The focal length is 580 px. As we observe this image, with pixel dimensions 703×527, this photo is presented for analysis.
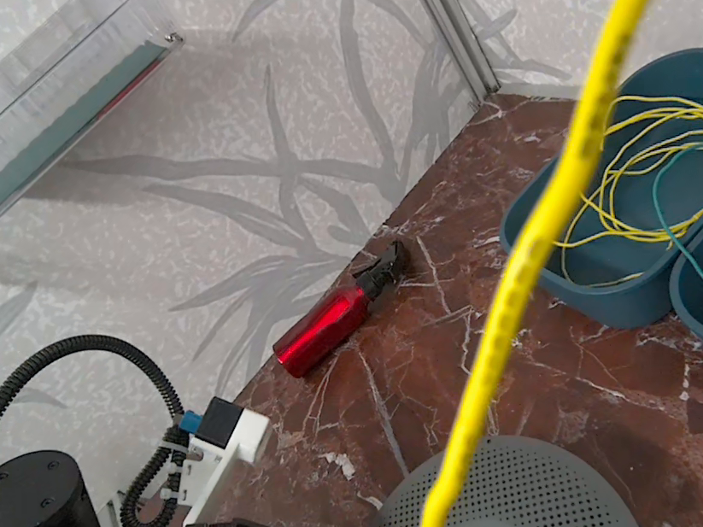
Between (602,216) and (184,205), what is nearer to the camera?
(602,216)

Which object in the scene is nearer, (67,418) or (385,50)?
(67,418)

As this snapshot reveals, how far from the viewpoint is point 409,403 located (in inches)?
21.52

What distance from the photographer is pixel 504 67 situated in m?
0.810

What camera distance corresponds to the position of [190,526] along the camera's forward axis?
1.147ft

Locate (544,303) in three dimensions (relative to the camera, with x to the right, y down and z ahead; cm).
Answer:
(17.8, 3.6, 52.2)

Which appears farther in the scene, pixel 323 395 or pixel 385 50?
pixel 385 50

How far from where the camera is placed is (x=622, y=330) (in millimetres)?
459

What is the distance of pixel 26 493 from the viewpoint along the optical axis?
0.320m

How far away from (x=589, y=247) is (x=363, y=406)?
0.264 meters

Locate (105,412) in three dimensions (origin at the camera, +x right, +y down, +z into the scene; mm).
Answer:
(-303, 174, 724)

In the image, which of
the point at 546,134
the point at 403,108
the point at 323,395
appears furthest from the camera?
the point at 403,108

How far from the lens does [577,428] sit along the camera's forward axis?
43.1 cm

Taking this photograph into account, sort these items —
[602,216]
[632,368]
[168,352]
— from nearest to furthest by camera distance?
[632,368] → [602,216] → [168,352]

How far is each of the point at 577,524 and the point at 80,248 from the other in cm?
57.5

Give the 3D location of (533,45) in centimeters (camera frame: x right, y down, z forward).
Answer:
(23.2, -25.7, 73.6)

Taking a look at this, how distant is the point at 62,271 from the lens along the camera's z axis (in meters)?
0.663

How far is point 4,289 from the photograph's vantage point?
0.641m

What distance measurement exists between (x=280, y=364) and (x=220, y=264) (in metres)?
0.144

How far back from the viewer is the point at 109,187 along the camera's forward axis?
665mm

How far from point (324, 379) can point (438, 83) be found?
17.11 inches

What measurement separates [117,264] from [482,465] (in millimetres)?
489

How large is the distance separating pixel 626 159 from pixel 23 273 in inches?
25.04
